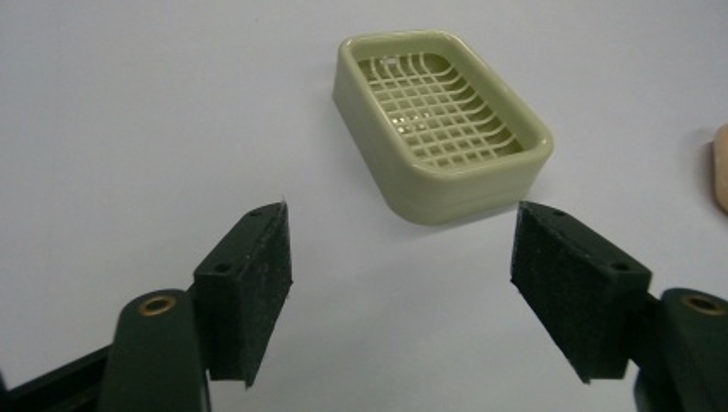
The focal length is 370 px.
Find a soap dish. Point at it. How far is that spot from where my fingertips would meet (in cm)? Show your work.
Where the fingertips would meet: at (395, 230), depth ≈ 11.4 cm
Soap dish: at (442, 124), depth ≈ 21.1 cm
Forward = object depth − fingertip depth = 21.1 − 11.4 = 9.7 cm
Right of the fingertips ≈ 3.4 cm
Down from the fingertips ≈ -5.4 cm
Total distance = √(forward² + right² + down²) = √(9.7² + 3.4² + (-5.4)²) = 11.6 cm
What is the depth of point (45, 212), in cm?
16.6
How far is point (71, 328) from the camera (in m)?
0.137
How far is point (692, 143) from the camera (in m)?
0.253
